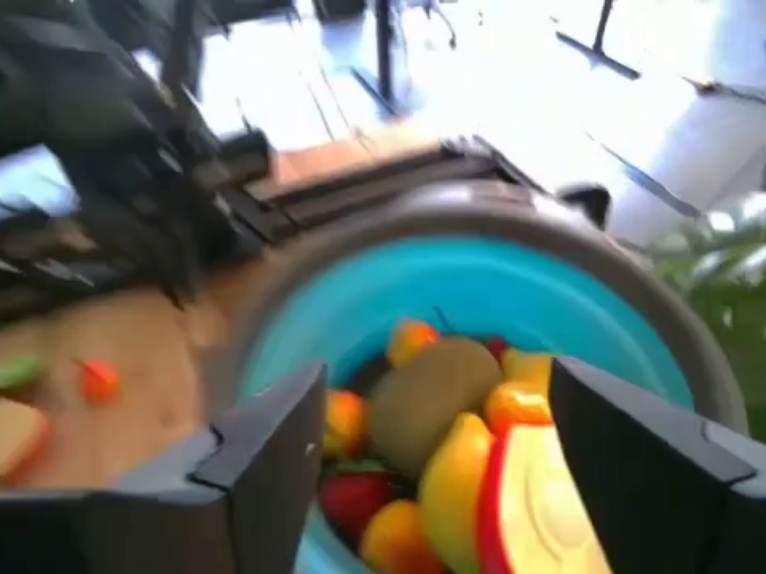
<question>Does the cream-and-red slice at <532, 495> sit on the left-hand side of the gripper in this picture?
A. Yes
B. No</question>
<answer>B</answer>
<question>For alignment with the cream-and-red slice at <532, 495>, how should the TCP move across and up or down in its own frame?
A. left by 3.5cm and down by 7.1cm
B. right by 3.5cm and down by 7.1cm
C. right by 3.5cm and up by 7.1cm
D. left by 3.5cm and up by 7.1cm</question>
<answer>B</answer>
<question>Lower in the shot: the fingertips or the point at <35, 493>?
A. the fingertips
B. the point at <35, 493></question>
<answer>B</answer>
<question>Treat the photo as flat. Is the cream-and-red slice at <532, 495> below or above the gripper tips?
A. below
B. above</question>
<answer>A</answer>
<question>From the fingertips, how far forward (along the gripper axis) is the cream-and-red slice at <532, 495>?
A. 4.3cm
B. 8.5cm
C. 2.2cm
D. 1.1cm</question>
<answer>A</answer>
